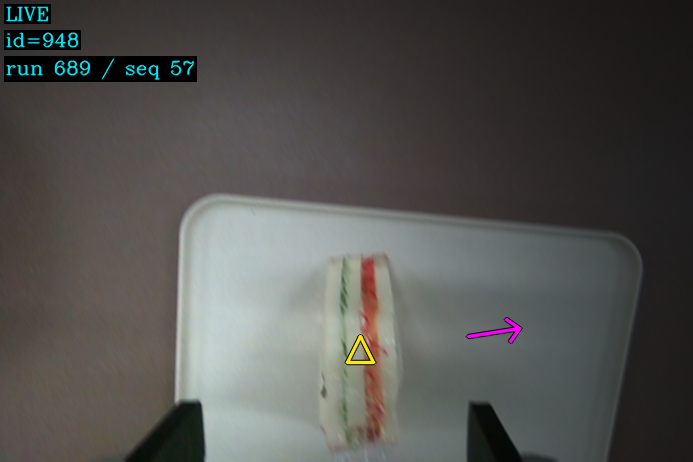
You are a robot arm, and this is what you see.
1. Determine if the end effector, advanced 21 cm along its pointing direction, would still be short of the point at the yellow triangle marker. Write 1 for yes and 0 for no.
0
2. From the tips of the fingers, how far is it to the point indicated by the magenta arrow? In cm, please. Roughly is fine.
The gap is 25 cm.
